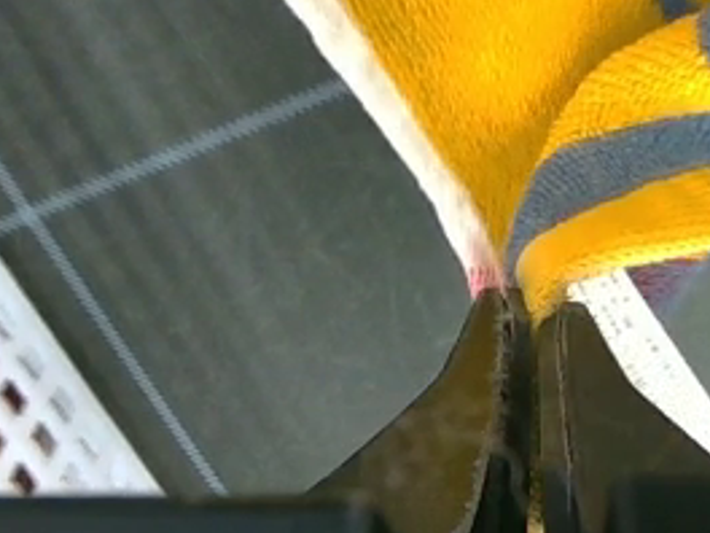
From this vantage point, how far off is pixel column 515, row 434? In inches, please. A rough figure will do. roughly 4 in
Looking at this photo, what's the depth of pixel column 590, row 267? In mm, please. roughly 140 mm
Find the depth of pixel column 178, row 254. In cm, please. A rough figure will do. roughly 23 cm
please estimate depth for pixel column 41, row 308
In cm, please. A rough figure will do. roughly 25 cm
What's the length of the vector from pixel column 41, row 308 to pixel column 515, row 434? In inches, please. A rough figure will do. roughly 6 in
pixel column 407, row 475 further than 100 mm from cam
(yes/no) no
